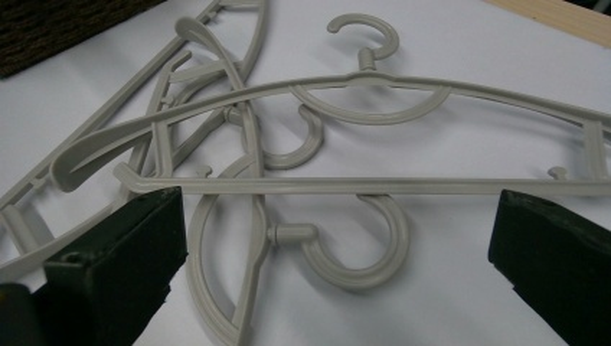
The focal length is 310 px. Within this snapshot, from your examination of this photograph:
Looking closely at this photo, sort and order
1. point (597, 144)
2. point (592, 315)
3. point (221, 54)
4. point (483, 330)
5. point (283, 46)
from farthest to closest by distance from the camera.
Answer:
point (283, 46) > point (221, 54) > point (597, 144) > point (483, 330) > point (592, 315)

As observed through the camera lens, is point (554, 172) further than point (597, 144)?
No

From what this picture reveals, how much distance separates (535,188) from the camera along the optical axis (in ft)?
0.629

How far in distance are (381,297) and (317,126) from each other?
0.429ft

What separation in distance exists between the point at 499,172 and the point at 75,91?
1.222ft

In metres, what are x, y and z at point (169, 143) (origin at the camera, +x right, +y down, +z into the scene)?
(-0.093, -0.020, 0.215)

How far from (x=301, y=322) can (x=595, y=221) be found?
7.71 inches

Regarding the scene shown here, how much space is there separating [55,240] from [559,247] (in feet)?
0.834

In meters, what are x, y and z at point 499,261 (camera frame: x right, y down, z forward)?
(0.054, 0.025, 0.086)

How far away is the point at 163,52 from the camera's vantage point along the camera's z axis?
309mm

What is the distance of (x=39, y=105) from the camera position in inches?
11.34

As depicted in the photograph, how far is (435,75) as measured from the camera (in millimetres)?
278

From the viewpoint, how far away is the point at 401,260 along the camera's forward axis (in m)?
0.180

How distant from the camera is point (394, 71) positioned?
11.20 inches

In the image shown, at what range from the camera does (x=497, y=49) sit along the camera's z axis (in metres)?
0.291

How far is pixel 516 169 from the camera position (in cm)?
22.3
